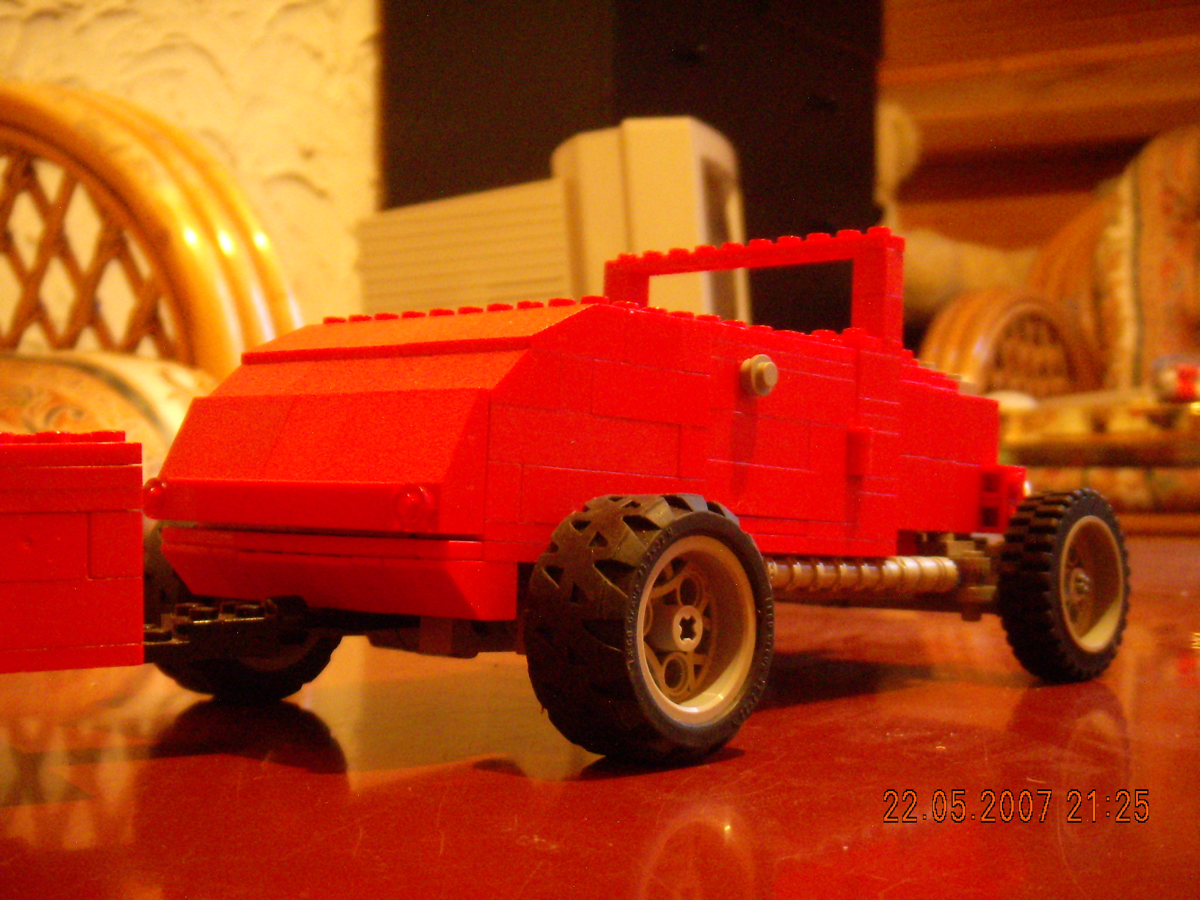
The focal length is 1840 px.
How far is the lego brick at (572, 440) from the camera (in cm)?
32.0
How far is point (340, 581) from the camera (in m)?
0.320
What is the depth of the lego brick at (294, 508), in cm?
32.2
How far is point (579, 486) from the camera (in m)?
0.321
